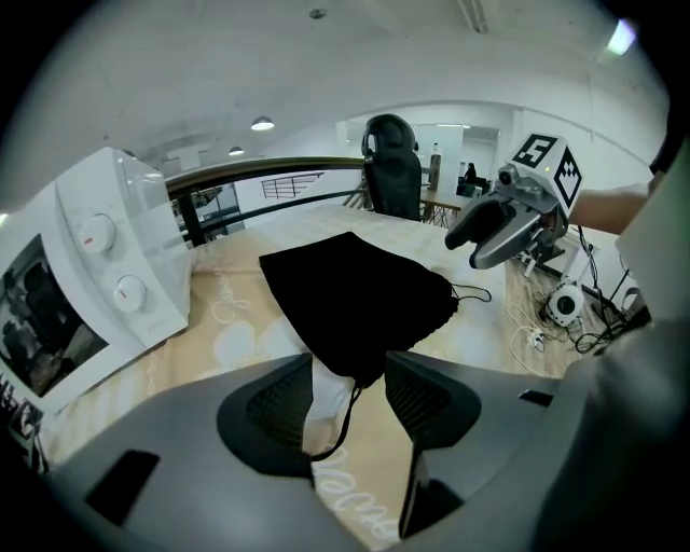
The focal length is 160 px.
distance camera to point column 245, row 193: 215 inches
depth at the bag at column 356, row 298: 9 inches
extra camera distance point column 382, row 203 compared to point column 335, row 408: 28 inches
